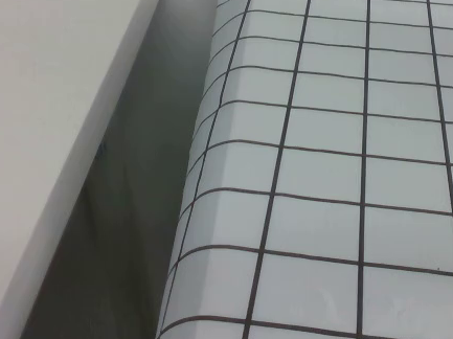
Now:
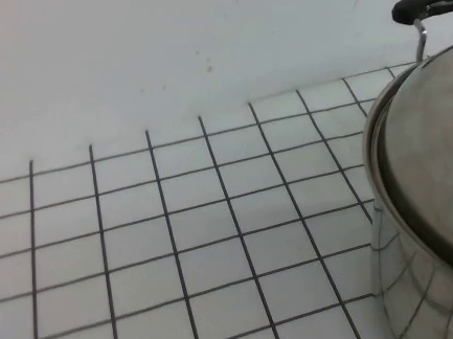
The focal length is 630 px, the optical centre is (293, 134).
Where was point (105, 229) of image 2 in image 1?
[371, 21]
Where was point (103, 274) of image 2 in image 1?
[363, 48]
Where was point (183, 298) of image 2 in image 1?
[435, 86]
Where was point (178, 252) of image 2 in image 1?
[436, 55]
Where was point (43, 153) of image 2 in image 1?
out of view
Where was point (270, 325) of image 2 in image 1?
out of view
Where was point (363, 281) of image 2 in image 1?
out of view
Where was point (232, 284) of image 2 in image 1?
out of view
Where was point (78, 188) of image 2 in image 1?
out of view
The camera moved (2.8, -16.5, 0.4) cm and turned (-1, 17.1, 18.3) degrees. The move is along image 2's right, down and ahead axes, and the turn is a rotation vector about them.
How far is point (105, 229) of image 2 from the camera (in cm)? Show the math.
Match in image 1: (371, 21)
Lens distortion: small
With the camera's turn undone = (371, 21) rotated by (1, -17.1, -18.3) degrees = (142, 19)
Disparity in y = 19 - 229 = -210 px
Pixels from centre = 19 - 134 = -115 px
Depth = (focal length × move down - pixels from centre × move ahead) / disparity = (630 × (-16.5) - (-115) × 0.4) / (-210) = (-10395 - (-46)) / (-210) = -10349 / (-210) = 49.3 cm
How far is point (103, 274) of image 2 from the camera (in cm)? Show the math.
Match in image 1: (363, 48)
Lens distortion: small
With the camera's turn undone = (363, 48) rotated by (1, -17.1, -18.3) degrees = (143, 48)
Disparity in y = 48 - 274 = -226 px
Pixels from centre = 48 - 134 = -86 px
Depth = (focal length × move down - pixels from centre × move ahead) / disparity = (630 × (-16.5) - (-86) × 0.4) / (-226) = (-10395 - (-34.4)) / (-226) = -10360.6 / (-226) = 45.8 cm
